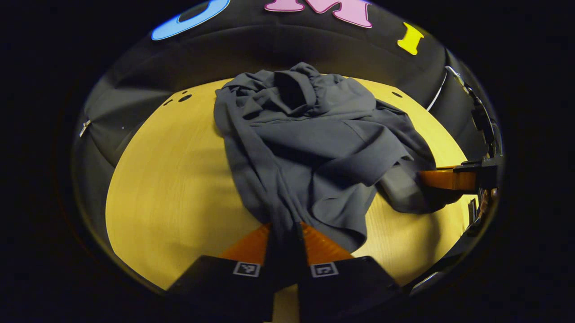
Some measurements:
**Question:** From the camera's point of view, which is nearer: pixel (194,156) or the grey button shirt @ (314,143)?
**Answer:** grey button shirt @ (314,143)

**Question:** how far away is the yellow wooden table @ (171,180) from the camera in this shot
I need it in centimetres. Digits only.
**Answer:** 17.5

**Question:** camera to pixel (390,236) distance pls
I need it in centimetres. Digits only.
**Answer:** 11.8

